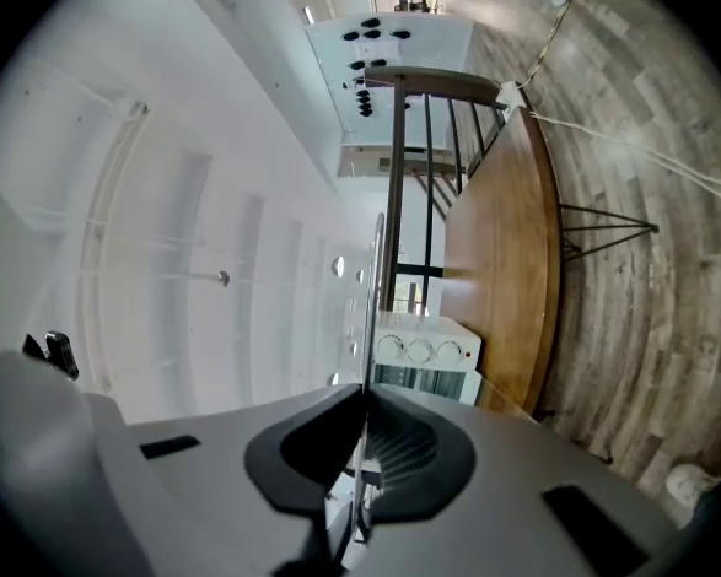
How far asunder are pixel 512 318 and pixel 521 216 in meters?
0.184

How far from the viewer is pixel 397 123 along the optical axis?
97.5cm

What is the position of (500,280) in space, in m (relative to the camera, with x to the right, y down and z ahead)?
(0.286, -0.018, 0.325)

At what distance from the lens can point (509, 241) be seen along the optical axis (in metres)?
0.300

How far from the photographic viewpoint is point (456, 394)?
1.383 feet

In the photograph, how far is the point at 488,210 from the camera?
15.16 inches

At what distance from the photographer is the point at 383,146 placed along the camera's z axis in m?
3.545

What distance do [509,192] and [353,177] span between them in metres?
4.018

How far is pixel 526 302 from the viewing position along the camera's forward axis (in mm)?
238

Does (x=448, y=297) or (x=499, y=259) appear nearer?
(x=499, y=259)

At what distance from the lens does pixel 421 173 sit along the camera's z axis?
7.732ft

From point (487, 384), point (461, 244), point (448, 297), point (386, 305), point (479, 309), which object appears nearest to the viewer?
point (487, 384)

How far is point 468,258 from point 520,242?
25.1cm

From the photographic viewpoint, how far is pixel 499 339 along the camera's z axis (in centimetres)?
30.4

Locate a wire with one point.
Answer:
(374, 289)

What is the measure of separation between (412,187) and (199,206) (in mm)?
2982

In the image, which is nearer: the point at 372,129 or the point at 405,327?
the point at 405,327

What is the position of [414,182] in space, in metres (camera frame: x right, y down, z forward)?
(0.789, -1.571, 2.461)
